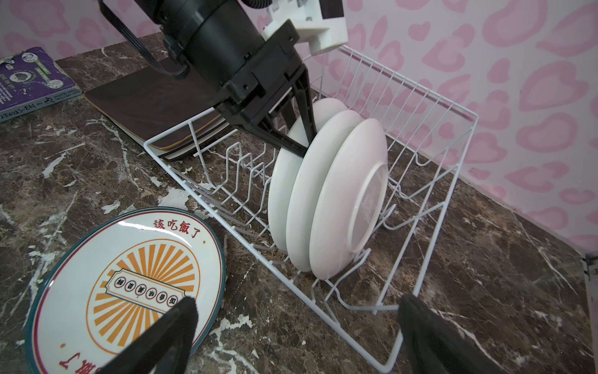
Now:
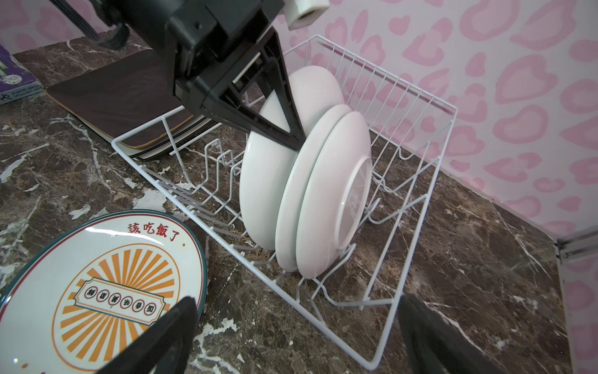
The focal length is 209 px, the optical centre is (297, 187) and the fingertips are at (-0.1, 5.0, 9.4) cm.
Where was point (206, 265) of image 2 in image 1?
[224, 262]
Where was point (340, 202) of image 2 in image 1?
[354, 205]
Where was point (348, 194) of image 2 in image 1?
[362, 198]
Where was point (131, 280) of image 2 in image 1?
[156, 272]
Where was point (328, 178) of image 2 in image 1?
[343, 182]
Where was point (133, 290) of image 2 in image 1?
[157, 282]
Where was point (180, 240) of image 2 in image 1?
[200, 237]
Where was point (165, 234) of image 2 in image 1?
[187, 231]
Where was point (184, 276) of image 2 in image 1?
[204, 272]
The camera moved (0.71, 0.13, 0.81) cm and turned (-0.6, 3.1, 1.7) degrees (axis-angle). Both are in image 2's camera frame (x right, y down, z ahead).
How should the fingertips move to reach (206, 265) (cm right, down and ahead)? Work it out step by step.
Same point in image 1: (224, 262)
Lens distortion: small
Corrected for the turn = (224, 262) rotated by (0.6, -3.1, -1.7) degrees = (214, 263)
Parallax in x = 214 - 206 = 8 px, too small to triangulate
Depth: about 26.4 cm
Right of the camera: about -11.5 cm
Down from the camera: about 9.2 cm
Offset = (right, down, depth) - fingertips = (-11.5, 9.2, 26.4) - (-0.1, 5.0, 9.4) = (-11.4, 4.2, 17.0) cm
If I closed now, would that point be between the fingertips? no
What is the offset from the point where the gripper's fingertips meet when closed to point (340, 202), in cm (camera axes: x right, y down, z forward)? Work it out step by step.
Same point in image 1: (354, 205)
Lens distortion: small
Corrected for the turn = (354, 205) rotated by (0.6, -3.1, -1.7) degrees = (342, 201)
Parallax in x = 342 - 340 = 2 px, too small to triangulate
Depth: about 21.1 cm
Right of the camera = (x - centre x) * depth / focal length = (340 - 297) * 21.1 / 209 = 4.3 cm
Down from the camera = (y - centre y) * depth / focal length = (202 - 187) * 21.1 / 209 = 1.5 cm
Offset = (right, down, depth) - fingertips = (4.3, 1.5, 21.1) - (-0.1, 5.0, 9.4) = (4.4, -3.5, 11.7) cm
If I closed now, would that point be between the fingertips? no
